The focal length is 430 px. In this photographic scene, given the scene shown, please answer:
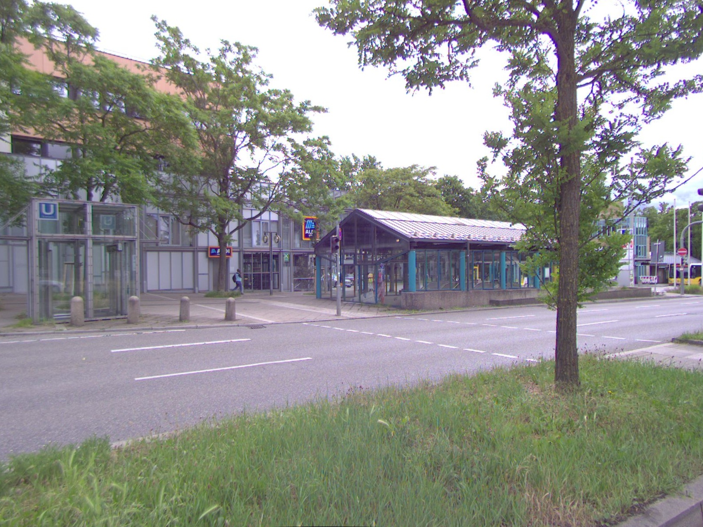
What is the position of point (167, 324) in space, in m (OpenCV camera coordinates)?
(-5.38, 1.72, 12.32)

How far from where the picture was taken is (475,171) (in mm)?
5051

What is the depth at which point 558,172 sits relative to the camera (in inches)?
172

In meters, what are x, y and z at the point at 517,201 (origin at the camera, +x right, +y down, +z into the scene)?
(1.79, -0.64, 4.78)

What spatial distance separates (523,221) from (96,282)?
84.5 ft

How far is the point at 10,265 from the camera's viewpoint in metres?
22.5

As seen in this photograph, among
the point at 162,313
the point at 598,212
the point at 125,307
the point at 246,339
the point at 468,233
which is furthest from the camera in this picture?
the point at 468,233

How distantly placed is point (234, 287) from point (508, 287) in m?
15.7

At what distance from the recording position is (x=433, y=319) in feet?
45.7

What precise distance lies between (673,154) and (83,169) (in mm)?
15559

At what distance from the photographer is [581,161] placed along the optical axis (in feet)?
15.7

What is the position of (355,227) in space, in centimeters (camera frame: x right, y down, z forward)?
(20, -191, 2398)

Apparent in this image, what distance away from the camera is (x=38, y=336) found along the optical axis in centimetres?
1019

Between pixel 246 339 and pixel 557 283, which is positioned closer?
pixel 557 283

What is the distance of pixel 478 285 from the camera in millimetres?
22248

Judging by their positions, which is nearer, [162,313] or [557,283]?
[557,283]

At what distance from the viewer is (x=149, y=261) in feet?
89.0

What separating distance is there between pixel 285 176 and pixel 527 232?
19.8 meters

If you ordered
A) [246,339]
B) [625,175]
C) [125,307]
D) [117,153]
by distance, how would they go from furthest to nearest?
1. [117,153]
2. [125,307]
3. [246,339]
4. [625,175]

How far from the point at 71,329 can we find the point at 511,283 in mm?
20915

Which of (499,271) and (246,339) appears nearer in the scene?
(246,339)

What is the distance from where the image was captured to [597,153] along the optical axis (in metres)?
4.42

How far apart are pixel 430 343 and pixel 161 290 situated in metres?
21.1
